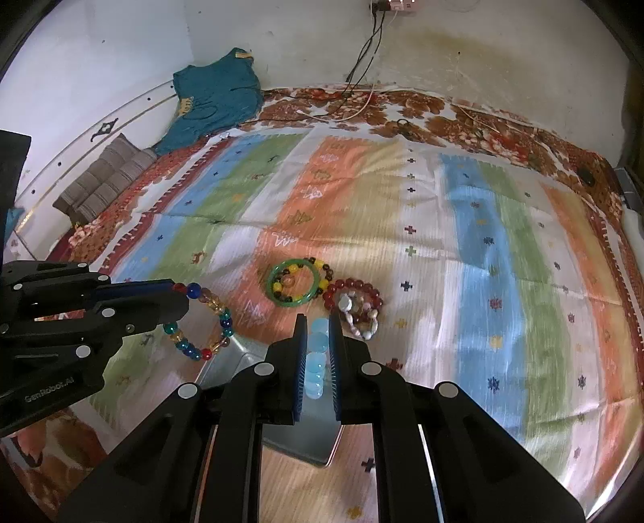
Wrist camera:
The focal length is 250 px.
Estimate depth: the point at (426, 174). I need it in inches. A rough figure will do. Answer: ~19 inches
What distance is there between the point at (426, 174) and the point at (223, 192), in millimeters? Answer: ~443 millimeters
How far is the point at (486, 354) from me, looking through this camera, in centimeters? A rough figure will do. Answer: ~25 centimeters
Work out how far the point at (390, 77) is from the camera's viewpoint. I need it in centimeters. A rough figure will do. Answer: ~73 centimeters
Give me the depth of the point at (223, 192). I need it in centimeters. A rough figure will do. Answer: ~49 centimeters
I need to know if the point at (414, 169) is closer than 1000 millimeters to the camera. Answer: yes
